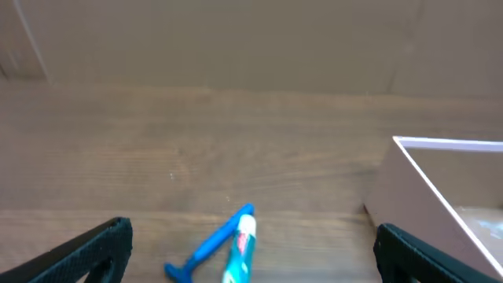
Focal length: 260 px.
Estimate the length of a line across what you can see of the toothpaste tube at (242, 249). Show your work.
Physical size ≈ 2.1 cm
Endpoints: (231, 247), (252, 252)
Apparent size = √((252 - 231)² + (252 - 247)²) = 22 px
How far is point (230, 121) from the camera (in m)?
0.476
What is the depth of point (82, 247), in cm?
6.9
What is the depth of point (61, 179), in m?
0.328
